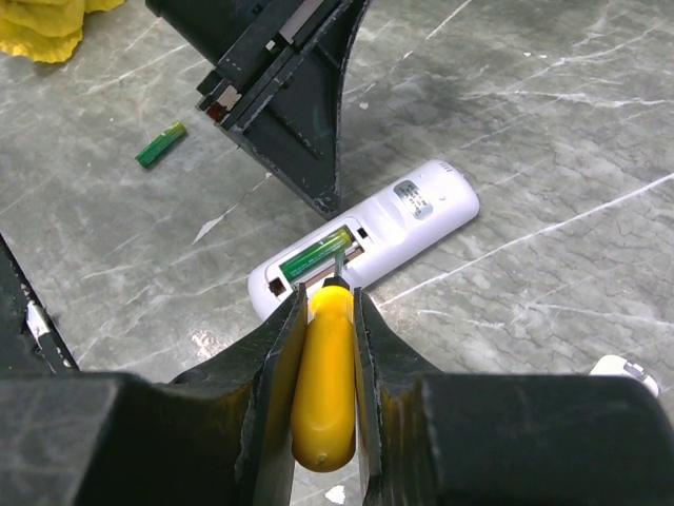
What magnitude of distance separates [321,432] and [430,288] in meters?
0.153

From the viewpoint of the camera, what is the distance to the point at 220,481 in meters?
0.062

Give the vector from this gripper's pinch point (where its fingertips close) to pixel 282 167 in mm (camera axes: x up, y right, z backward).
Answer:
(63, -28, -73)

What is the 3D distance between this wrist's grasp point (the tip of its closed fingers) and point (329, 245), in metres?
0.089

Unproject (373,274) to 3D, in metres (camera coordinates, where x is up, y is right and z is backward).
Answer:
(-0.013, 0.016, -0.234)

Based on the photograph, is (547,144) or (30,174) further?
(30,174)

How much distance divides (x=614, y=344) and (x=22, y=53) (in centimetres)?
49.7

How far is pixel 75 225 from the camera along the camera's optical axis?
29.9cm

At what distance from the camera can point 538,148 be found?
0.260 metres

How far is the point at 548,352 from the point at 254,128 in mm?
188

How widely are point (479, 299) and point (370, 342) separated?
0.147 m

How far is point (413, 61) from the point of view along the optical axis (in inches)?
12.09

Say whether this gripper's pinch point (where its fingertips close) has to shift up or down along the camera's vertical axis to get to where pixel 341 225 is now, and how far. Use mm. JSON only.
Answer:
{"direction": "up", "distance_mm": 33}

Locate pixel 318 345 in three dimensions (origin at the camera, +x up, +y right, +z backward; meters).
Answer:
(-0.028, -0.008, -0.122)

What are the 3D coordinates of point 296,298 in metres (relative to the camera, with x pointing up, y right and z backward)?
(-0.016, -0.016, -0.135)

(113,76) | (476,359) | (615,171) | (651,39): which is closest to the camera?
(476,359)

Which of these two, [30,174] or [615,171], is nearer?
[615,171]

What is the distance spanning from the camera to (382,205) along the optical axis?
238 millimetres

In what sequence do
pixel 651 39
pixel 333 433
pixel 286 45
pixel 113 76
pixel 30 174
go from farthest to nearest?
pixel 113 76
pixel 30 174
pixel 651 39
pixel 286 45
pixel 333 433

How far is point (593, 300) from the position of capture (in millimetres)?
218

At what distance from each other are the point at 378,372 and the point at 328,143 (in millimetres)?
170

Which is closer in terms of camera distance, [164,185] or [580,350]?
[580,350]

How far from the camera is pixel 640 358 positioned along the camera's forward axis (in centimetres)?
20.3

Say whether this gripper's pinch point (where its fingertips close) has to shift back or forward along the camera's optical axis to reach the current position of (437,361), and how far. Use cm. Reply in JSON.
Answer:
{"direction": "forward", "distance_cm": 7.0}

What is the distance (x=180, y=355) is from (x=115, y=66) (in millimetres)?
276

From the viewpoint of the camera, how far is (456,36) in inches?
12.19

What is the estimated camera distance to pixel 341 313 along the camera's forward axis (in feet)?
0.463
